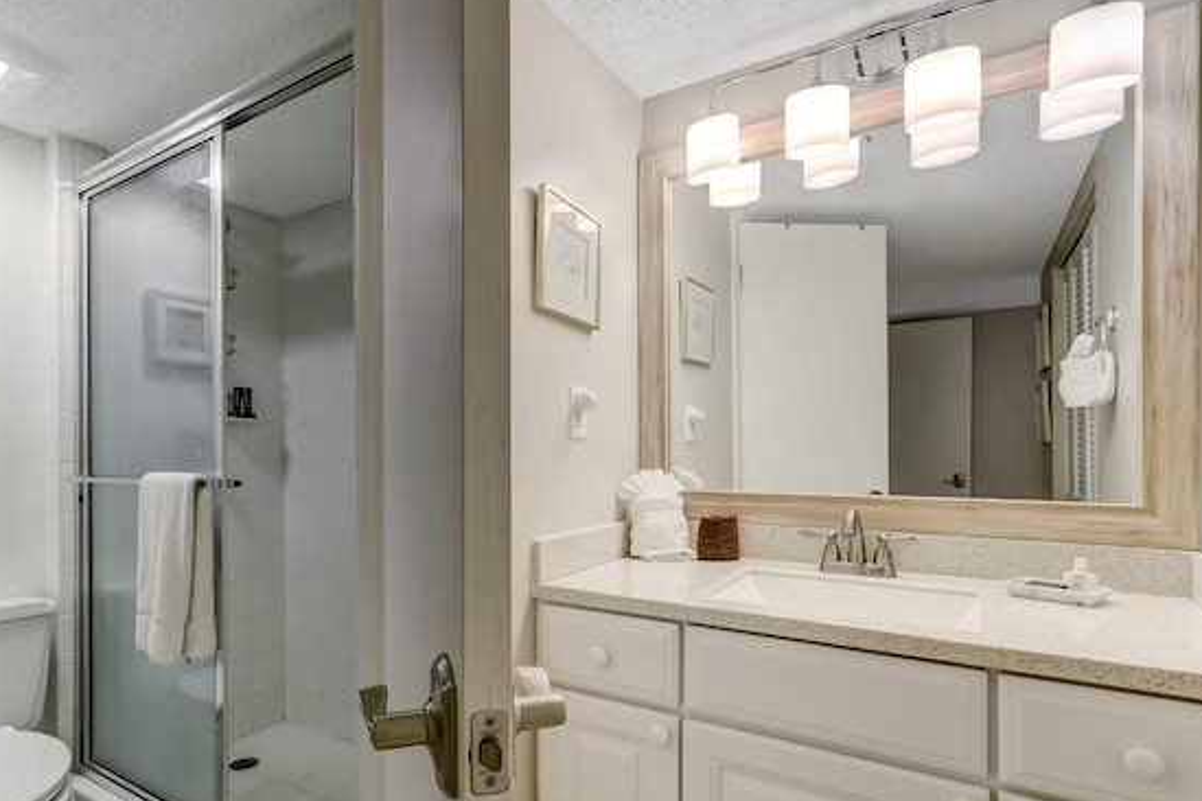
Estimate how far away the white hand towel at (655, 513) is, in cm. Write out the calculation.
Edges: (656, 468), (656, 560)
Physical size ≈ 25.1 cm
Size in pixels = 560 - 468 = 92 px
Focal length ≈ 600 px
Distance from the camera = focal length · physical size / size in pixels = 600 · 25.1 / 92 = 163.7 cm
